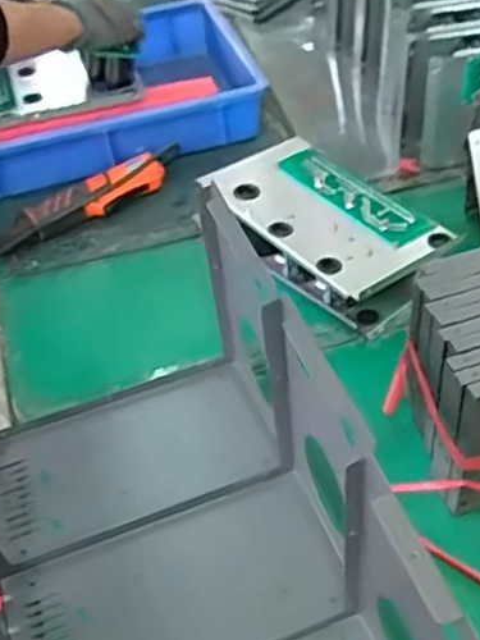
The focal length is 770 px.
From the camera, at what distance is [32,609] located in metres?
0.619

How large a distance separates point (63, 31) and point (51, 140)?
0.398ft

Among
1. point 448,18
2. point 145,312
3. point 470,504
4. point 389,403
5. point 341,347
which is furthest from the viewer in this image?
point 448,18

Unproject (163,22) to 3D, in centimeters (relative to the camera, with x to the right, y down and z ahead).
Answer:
(-10.7, -43.0, 121.4)

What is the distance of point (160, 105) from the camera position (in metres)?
1.012

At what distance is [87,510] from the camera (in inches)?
26.27

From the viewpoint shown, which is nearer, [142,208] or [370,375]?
[370,375]

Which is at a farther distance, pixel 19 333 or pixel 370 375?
pixel 19 333

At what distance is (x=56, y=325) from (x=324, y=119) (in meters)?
0.535

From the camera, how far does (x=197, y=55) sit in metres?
1.214

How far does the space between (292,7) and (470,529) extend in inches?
39.70

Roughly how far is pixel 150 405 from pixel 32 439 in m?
0.114

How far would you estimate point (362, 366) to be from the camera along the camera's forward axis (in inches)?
30.06

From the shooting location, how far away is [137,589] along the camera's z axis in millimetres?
629

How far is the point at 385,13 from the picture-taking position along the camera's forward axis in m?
1.078

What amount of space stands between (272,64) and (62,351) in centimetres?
64.9

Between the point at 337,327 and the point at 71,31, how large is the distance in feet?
1.496

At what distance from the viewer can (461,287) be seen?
61.8 centimetres

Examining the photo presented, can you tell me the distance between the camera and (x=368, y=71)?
115.3cm

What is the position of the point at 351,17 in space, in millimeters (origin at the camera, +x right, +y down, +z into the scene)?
(164, -429, 1156)

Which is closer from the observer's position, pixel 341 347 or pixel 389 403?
pixel 389 403

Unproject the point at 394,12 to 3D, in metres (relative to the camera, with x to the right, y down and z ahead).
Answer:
(0.203, -0.393, 1.035)

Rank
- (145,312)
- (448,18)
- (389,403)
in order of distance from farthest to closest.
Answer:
(448,18) > (145,312) > (389,403)
